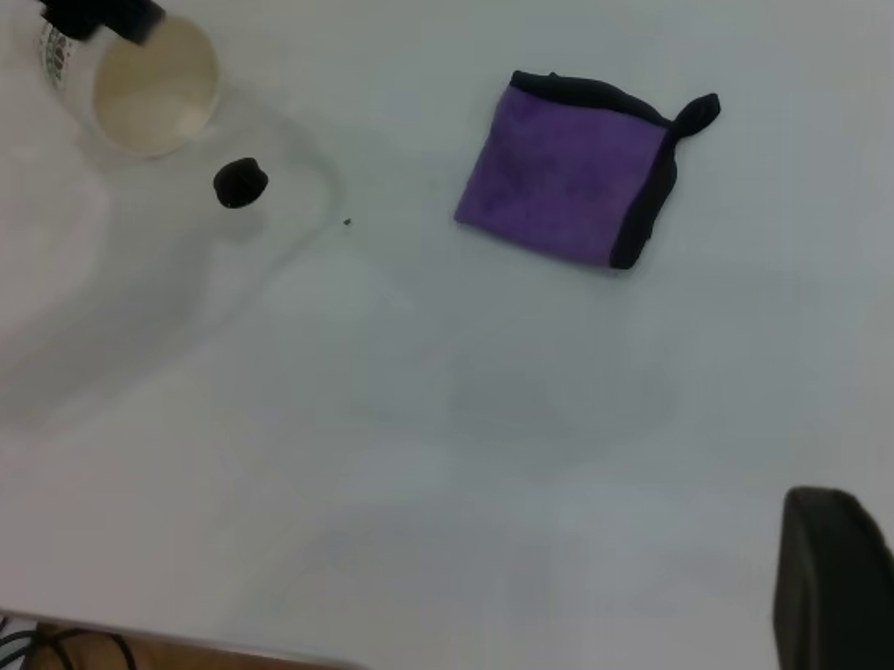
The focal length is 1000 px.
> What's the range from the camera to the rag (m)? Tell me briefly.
Roughly 0.590 metres from the viewpoint.
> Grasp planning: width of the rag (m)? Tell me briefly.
Somewhere near 0.120 metres.
